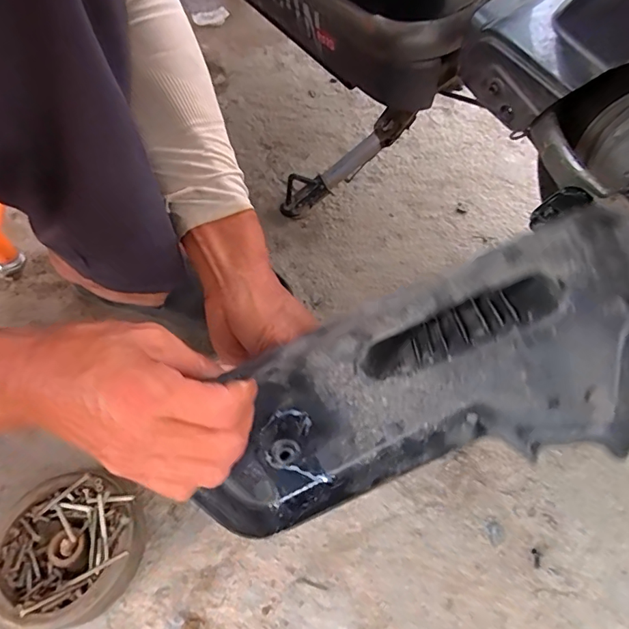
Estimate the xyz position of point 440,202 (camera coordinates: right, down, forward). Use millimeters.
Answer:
(183, -162, 640)

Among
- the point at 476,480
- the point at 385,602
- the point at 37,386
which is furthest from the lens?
the point at 476,480

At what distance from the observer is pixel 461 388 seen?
0.981 feet

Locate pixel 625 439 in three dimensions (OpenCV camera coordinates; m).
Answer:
(0.186, 0.075, 0.265)

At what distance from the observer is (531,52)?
1.169 ft

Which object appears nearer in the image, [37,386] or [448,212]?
[37,386]

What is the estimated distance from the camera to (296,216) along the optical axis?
0.615m

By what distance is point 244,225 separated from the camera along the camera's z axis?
367 mm

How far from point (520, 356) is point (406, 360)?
0.244 ft

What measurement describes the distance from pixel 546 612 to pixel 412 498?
5.44 inches

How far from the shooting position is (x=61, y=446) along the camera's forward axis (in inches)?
18.20

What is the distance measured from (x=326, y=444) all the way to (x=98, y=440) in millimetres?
144

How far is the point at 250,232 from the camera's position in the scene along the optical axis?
1.207ft

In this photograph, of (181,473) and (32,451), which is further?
(32,451)

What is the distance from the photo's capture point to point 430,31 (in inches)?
17.14

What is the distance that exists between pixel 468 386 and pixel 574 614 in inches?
10.06

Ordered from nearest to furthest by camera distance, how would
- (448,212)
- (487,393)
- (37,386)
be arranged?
(37,386) < (487,393) < (448,212)

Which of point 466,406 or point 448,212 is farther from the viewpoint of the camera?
point 448,212

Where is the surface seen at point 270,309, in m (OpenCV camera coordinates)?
(-0.033, -0.005, 0.354)

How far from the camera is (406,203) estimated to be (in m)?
0.636

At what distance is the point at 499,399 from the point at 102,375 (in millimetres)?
240

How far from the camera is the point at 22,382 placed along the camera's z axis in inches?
10.53

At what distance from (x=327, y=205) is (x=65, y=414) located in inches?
17.59
